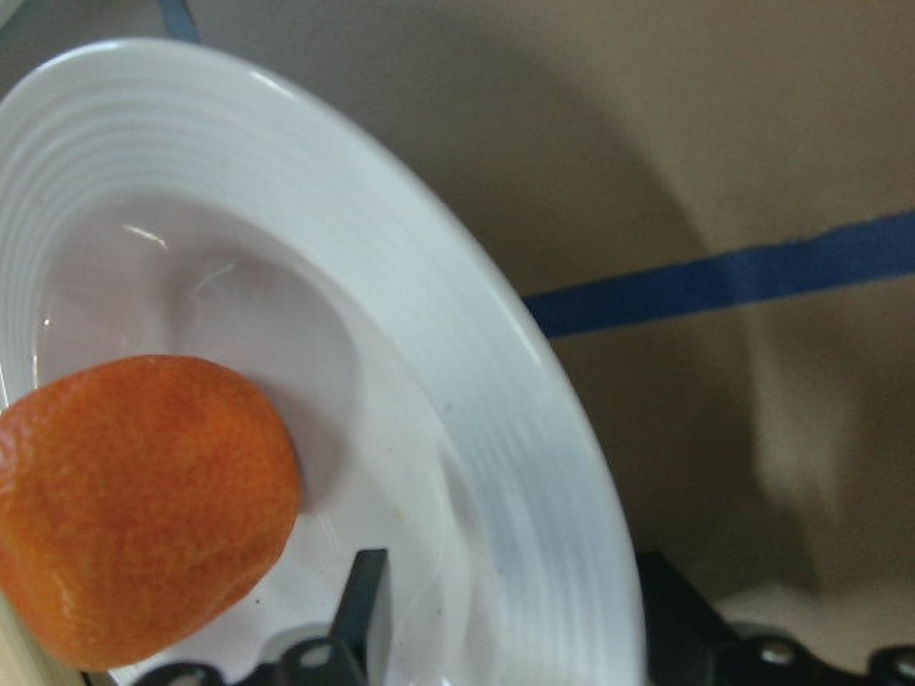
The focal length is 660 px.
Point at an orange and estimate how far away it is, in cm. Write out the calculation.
Pixel: (150, 472)
Edges: (76, 374), (202, 625)
Apparent size = √((202 − 76)² + (625 − 374)²) = 281 px
Physical size ≈ 6.7 cm
Depth = focal length × physical size ÷ apparent size = 660 × 6.7 ÷ 281 = 15.7 cm
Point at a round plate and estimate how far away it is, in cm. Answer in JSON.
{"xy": [195, 207], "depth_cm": 14.9}
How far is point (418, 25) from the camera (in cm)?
13.2
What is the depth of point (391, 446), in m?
0.167
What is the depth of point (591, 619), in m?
0.115
